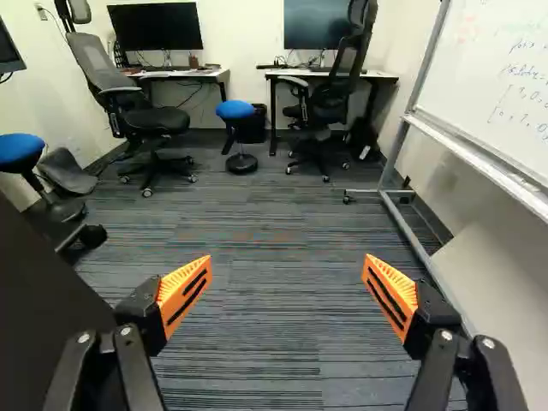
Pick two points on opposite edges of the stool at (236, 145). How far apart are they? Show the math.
Real span ≈ 60.3 cm
Endpoints: (234, 100), (238, 172)
Span in the image = √((238 - 234)² + (172 - 100)²) = 72 px
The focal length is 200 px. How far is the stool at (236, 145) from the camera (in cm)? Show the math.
Distance from the camera = focal length · real span / span in the image = 200 · 60.3 / 72 = 167.5 cm
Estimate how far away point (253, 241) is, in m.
1.322
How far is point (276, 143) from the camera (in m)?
2.566
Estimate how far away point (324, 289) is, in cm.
107.4
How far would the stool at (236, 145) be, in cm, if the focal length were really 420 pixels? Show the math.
Distance from the camera = focal length · real span / span in the image = 420 · 60.3 / 72 = 351.8 cm
